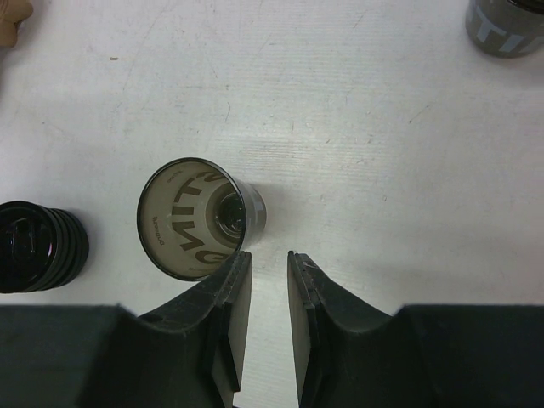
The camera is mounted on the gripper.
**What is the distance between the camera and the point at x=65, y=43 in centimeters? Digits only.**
39.4

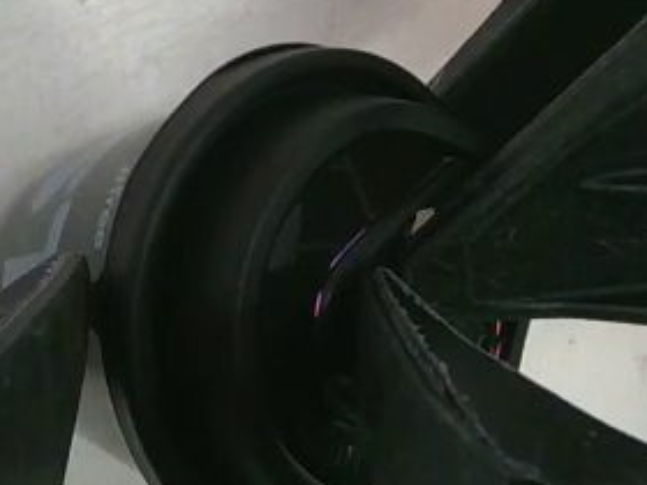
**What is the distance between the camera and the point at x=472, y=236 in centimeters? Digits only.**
14.9

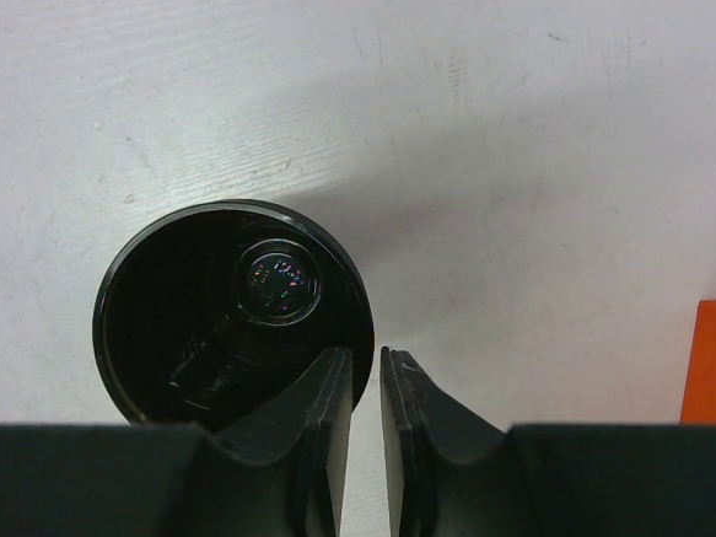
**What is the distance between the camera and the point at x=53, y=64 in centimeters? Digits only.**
24.1

